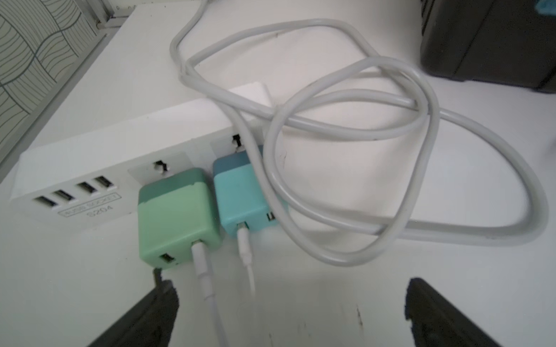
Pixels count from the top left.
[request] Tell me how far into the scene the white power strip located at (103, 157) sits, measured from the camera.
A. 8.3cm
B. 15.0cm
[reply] B
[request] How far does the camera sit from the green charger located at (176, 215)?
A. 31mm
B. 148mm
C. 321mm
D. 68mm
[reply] B
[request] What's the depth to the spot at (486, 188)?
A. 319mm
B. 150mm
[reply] B
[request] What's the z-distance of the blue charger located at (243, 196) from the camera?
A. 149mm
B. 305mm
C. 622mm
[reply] A
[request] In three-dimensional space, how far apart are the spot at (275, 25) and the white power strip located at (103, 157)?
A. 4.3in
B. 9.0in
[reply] B
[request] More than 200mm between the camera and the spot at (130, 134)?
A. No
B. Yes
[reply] A
